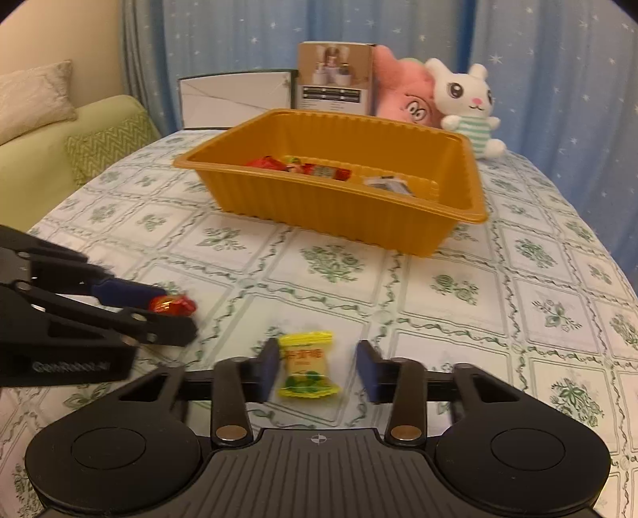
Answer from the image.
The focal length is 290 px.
pixel (538, 433) vs pixel (379, 126), which is further away
pixel (379, 126)
How far away does pixel (235, 261) sit from the point where this was shot (cm)? Digits only.
23.6
Give me the range from the camera to pixel (557, 405). Measure in cm. Digits only.
13.2
